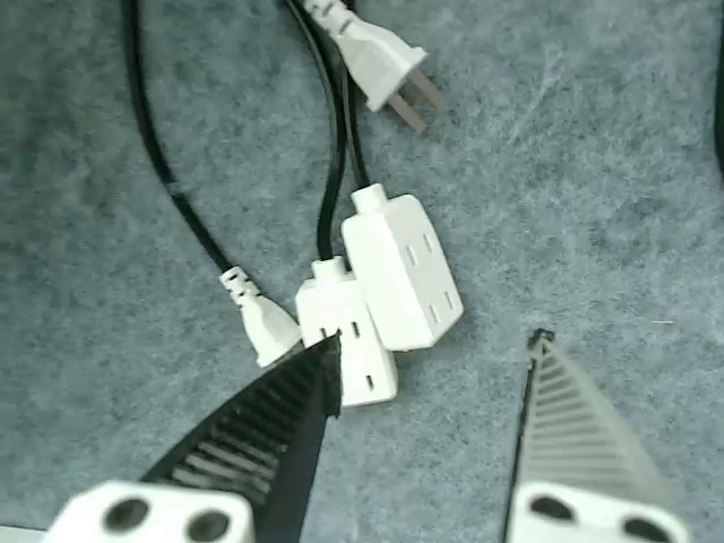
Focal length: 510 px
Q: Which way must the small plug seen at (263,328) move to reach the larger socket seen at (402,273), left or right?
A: right
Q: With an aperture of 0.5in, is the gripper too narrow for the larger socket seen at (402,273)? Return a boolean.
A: true
